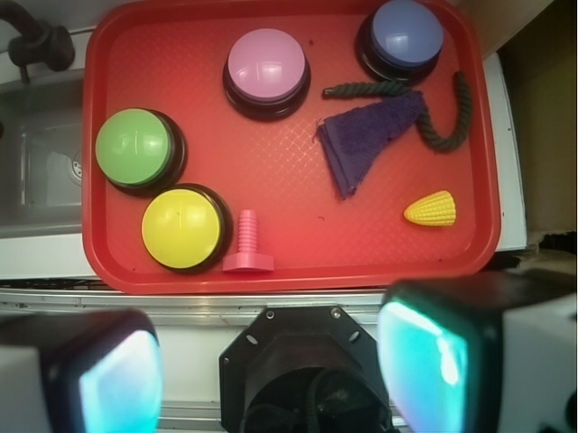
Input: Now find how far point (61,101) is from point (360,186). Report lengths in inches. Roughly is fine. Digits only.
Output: 13
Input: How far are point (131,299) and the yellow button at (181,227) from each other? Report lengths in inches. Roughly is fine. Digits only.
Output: 4
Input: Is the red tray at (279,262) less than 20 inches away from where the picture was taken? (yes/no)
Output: Yes.
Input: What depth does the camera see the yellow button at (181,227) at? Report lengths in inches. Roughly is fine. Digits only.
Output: 10
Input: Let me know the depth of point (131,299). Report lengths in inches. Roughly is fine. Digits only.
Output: 11
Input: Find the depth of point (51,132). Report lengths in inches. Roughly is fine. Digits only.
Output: 11
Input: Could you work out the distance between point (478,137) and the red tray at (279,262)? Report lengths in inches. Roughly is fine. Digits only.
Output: 9
